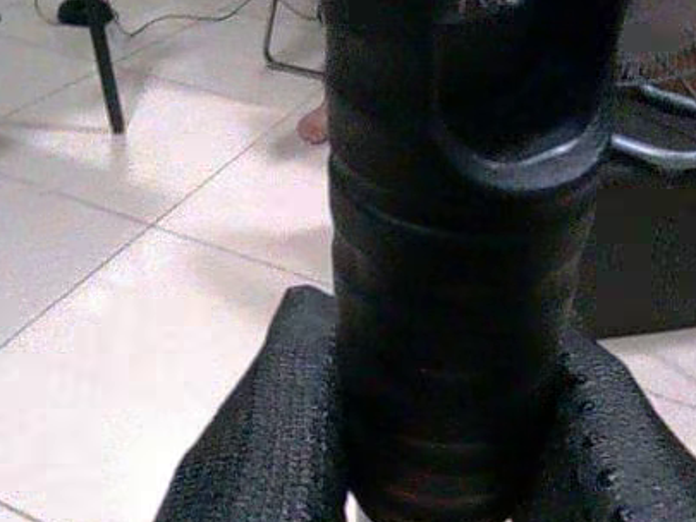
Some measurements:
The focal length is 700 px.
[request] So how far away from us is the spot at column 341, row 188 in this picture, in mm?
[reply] 62 mm
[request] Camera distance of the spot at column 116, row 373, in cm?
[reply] 98.8 cm
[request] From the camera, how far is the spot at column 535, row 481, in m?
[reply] 0.078 m
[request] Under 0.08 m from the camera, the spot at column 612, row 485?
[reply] yes
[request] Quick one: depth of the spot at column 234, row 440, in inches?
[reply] 2.6 in
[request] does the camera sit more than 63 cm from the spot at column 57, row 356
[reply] yes
